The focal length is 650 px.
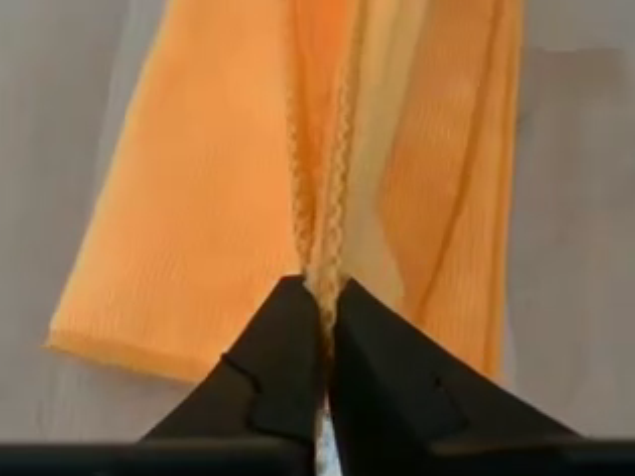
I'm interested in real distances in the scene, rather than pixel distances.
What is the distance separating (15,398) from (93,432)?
0.030 m

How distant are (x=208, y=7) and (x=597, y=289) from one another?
0.163 metres

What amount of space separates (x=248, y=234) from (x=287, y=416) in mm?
147

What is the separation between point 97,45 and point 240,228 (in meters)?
0.106

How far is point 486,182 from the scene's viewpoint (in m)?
0.211

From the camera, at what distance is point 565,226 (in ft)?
0.661

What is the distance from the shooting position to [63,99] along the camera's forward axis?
24.3cm

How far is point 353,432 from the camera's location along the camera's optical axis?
85 millimetres

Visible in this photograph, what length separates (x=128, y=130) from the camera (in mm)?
224

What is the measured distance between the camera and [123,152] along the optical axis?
0.722ft

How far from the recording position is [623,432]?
0.179m

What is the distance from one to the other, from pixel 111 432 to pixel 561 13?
0.683 ft

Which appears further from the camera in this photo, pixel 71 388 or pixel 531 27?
pixel 531 27

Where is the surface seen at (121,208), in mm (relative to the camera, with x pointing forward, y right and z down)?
(213, -65, -10)

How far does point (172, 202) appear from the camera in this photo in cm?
21.3

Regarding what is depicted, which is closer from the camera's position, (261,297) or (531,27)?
(261,297)

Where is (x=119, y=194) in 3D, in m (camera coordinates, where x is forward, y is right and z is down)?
(0.214, -0.067, -0.015)

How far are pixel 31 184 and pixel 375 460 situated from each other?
19.5 cm

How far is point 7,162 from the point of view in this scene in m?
0.234

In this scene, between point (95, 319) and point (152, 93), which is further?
point (152, 93)

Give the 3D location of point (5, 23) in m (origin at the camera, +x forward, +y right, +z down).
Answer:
(0.260, -0.133, -0.091)
